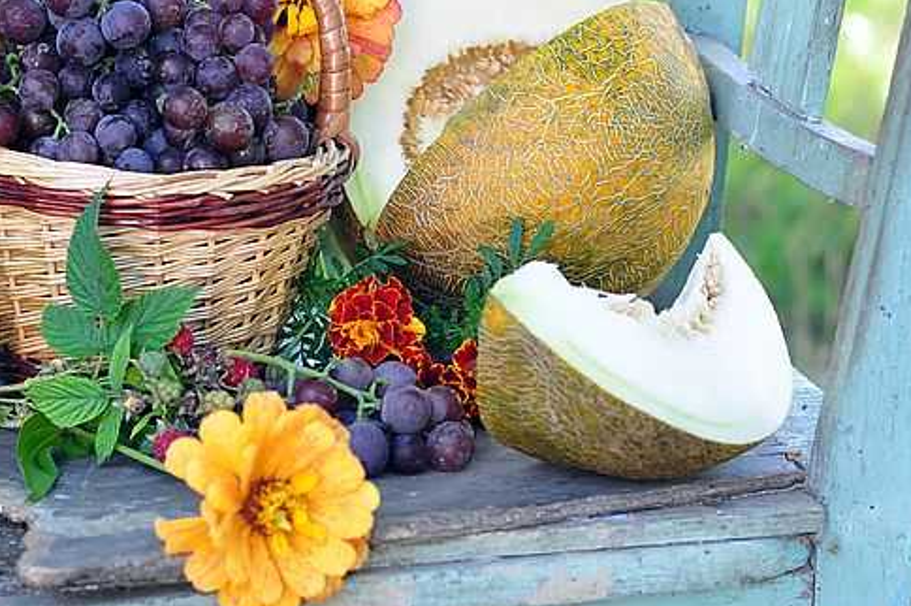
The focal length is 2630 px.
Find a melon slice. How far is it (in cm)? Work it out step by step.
Position in the image: (635, 369)
Edge pixels: (477, 373), (789, 366)
Apparent size = √((789 - 477)² + (373 - 366)²) = 312 px
Physical size ≈ 13.2 cm
Distance from the camera = focal length · physical size / apparent size = 2630 · 13.2 / 312 = 111.3 cm
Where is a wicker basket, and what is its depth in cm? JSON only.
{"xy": [143, 209], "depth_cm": 114.3}
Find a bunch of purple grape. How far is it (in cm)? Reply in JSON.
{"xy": [127, 63], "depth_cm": 117.2}
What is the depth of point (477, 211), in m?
1.226
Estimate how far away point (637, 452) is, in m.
1.111
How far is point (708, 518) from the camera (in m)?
1.127
